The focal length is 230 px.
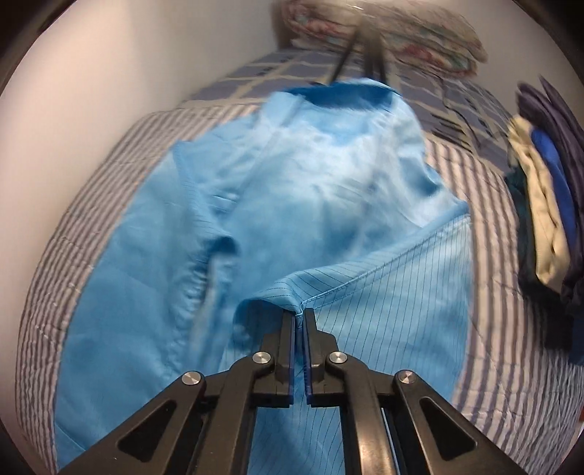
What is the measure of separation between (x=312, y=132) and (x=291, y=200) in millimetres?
106

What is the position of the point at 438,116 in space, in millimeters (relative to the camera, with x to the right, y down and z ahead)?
(300, -280, 333)

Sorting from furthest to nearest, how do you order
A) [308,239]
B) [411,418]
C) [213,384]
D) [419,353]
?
[308,239]
[419,353]
[213,384]
[411,418]

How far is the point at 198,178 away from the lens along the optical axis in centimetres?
20.2

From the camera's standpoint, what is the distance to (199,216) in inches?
6.82

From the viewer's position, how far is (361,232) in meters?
0.17

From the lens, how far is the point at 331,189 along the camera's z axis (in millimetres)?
176

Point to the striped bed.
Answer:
(91, 204)

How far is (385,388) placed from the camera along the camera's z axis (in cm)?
6.4

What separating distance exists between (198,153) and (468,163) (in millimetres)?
357

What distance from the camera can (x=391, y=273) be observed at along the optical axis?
13.7cm

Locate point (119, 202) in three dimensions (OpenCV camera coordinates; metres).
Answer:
(-0.216, -0.062, 0.215)

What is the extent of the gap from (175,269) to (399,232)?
176 mm

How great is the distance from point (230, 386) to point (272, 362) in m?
0.02

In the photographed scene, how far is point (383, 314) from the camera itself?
0.13 metres

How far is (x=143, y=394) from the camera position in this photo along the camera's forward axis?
0.368ft

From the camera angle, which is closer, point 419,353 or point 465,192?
point 419,353

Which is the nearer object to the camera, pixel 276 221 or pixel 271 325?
pixel 271 325
